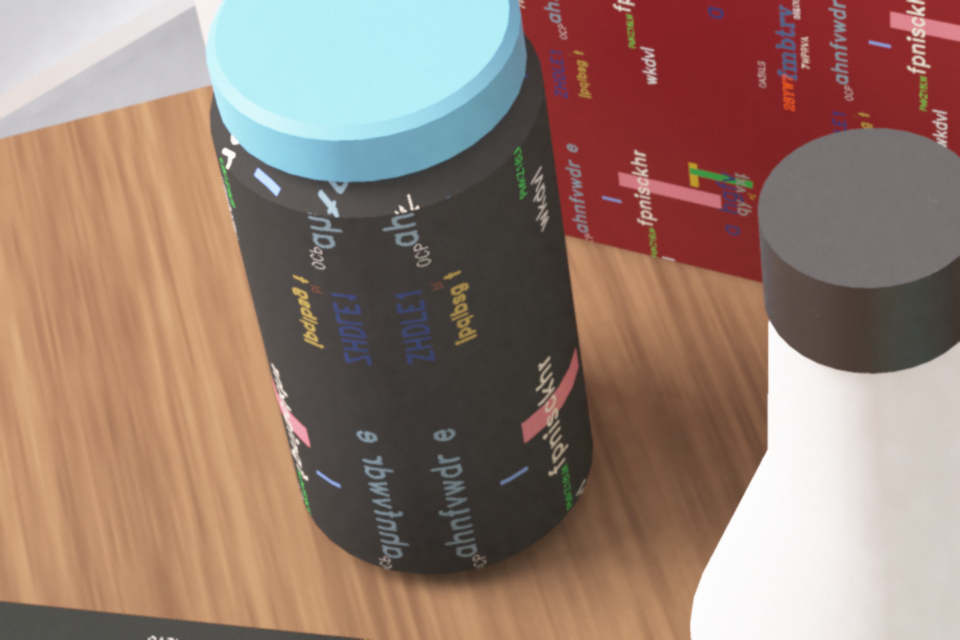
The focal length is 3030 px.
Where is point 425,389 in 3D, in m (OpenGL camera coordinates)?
(-0.011, -0.014, -0.615)

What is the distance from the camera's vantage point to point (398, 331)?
1.973 feet

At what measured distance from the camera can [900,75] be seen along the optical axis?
0.645m

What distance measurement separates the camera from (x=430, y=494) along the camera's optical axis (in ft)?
2.096

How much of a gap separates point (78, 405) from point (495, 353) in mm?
139

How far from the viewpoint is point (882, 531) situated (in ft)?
1.418

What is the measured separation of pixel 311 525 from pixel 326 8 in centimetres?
14.0

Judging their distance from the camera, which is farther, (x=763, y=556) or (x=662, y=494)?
(x=662, y=494)

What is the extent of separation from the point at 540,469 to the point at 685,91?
94mm

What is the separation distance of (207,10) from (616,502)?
2.778 ft

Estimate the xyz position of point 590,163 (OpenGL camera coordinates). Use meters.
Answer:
(0.026, 0.037, -0.708)

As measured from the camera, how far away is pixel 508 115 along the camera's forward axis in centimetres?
58.7

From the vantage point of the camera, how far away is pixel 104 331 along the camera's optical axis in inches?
28.68

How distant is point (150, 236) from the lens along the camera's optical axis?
74.9 centimetres

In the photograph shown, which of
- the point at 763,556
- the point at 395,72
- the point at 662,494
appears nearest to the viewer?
the point at 763,556

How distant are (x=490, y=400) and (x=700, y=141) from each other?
98mm

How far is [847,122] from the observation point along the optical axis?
26.07 inches

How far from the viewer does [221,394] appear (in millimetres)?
710

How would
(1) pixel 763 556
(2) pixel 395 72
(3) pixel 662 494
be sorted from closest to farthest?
(1) pixel 763 556
(2) pixel 395 72
(3) pixel 662 494

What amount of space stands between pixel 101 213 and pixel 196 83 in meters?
1.287

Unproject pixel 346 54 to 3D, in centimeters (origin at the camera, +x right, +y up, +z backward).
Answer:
(-2.6, 5.1, -58.0)

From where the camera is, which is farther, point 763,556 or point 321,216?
point 321,216

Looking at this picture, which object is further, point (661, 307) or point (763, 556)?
point (661, 307)
